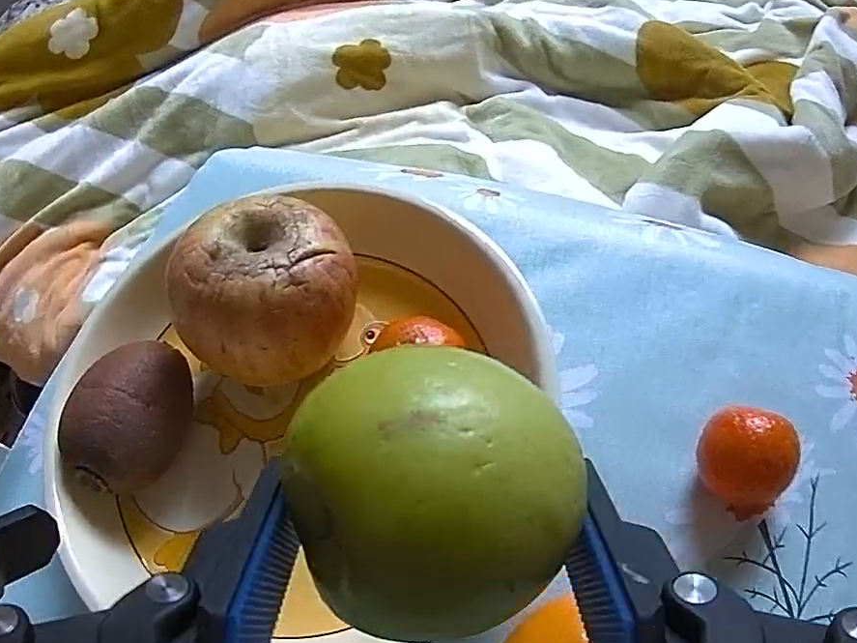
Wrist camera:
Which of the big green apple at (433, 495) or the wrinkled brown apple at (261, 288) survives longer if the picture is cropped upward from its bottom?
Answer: the wrinkled brown apple
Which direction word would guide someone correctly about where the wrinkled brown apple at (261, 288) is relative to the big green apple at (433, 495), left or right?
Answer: left
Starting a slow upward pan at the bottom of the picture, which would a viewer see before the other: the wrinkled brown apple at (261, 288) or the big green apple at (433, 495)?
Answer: the big green apple
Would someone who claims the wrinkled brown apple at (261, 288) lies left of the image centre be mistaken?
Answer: no
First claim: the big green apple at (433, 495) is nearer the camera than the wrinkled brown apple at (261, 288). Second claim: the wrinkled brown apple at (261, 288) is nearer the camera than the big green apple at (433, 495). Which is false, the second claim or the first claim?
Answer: the second claim
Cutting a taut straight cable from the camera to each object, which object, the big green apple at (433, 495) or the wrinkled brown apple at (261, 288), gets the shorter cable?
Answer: the big green apple
